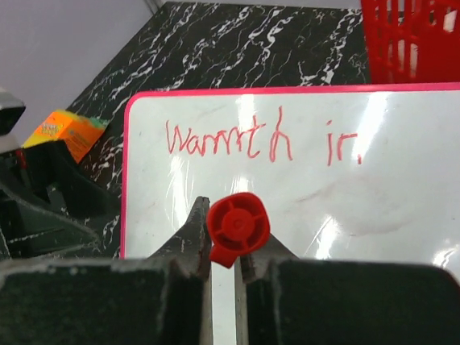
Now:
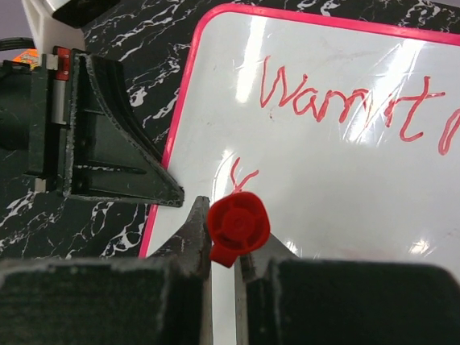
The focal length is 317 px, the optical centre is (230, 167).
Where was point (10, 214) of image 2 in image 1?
hidden
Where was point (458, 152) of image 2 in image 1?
[281, 159]
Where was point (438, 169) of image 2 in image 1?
[273, 172]
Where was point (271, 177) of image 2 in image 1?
[185, 197]
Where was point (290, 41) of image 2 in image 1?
[176, 109]
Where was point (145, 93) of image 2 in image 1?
hidden
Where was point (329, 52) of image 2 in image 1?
[199, 111]
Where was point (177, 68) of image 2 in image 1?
hidden
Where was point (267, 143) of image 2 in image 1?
[178, 175]
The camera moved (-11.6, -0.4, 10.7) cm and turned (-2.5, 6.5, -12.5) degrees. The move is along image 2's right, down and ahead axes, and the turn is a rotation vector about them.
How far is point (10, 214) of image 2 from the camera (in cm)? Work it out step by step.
Match in image 1: hidden, so can't triangulate
Depth by eye ≈ 36.8 cm
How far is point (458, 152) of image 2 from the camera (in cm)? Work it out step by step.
Match in image 1: (281, 159)
Lens distortion: small
With the camera's turn undone = (281, 159) rotated by (2.5, -6.5, 12.5) degrees = (247, 153)
Parallax in x = 247 - 458 = -211 px
Pixels from centre = 247 - 230 = 17 px
Depth = (focal length * move right - pixels from centre * move ahead) / parallax = (317 * (-11.6) - 17 * 10.7) / (-211) = (-3677.2 - 181.9) / (-211) = -3859.1 / (-211) = 18.3 cm
